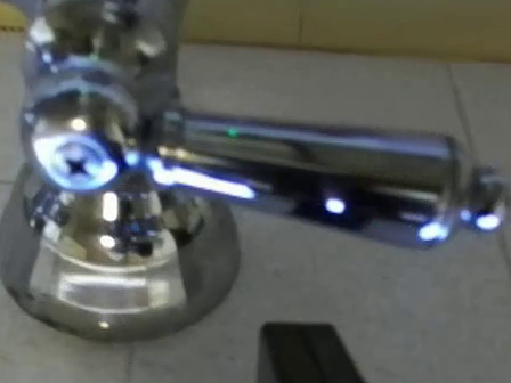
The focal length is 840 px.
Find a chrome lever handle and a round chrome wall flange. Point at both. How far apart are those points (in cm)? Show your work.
Chrome lever handle: pixel (392, 186), depth ≈ 13.6 cm
Round chrome wall flange: pixel (114, 258), depth ≈ 22.5 cm
Difference across the image ≈ 4.9 cm
Depth difference = 22.5 - 13.6 = 8.9 cm
Straight-line distance = √(difference across the image² + depth difference²) = √(4.9² + 8.9²) = 10.2 cm
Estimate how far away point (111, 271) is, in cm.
22.6
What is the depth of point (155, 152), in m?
0.139
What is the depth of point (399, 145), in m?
0.139
